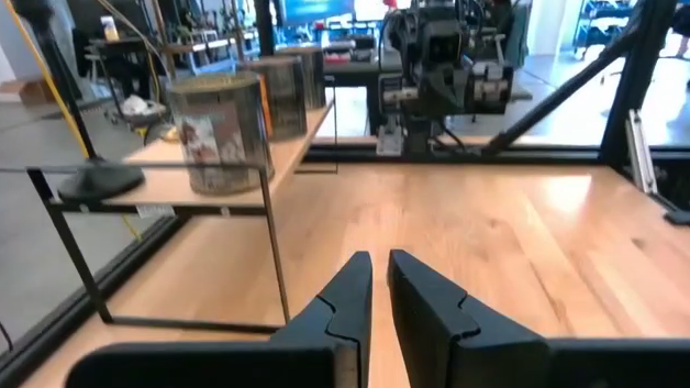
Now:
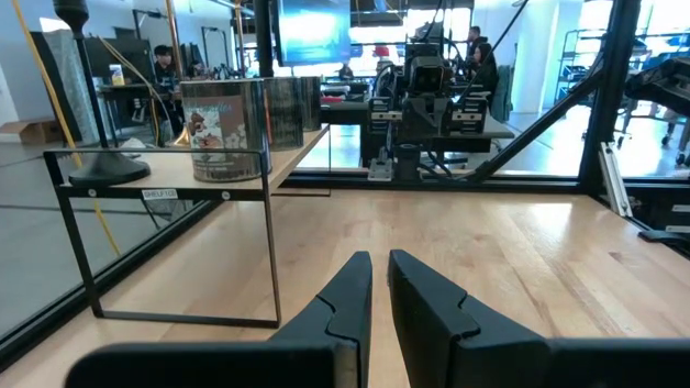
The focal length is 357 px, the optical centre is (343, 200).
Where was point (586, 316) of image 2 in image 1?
[604, 315]
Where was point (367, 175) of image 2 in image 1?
[375, 147]
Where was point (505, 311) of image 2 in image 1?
[521, 313]
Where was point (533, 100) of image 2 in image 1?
[550, 41]
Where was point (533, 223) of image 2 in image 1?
[551, 204]
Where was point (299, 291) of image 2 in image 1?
[307, 287]
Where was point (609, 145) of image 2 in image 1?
[637, 113]
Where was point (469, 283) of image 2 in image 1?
[483, 275]
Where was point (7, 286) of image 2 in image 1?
[27, 251]
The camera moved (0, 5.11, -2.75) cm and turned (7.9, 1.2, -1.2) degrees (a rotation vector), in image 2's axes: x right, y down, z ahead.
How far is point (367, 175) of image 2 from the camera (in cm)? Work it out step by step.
In image 1: (375, 147)
Lens distortion: small
With the camera's turn undone = (375, 147) rotated by (-7.9, -1.2, 1.2) degrees = (368, 197)
Shift in y = 197 − 175 = 22 px
Pixels from centre = 197 − 200 = -3 px
Depth = (focal length × move down − pixels from centre × move ahead) ÷ shift = (357 × 5.11 − (-3) × (-2.75)) ÷ 22 = (1824.27 − 8.25) ÷ 22 = 1816.02 ÷ 22 = 82.5 cm
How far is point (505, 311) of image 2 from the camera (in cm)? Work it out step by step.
In image 1: (521, 313)
Lens distortion: small
With the camera's turn undone = (521, 313) rotated by (-7.9, -1.2, 1.2) degrees = (518, 372)
Shift in y = 372 − 311 = 61 px
Pixels from centre = 372 − 200 = 172 px
Depth = (focal length × move down − pixels from centre × move ahead) ÷ shift = (357 × 5.11 − 172 × (-2.75)) ÷ 61 = (1824.27 − (-473)) ÷ 61 = 2297.27 ÷ 61 = 37.7 cm
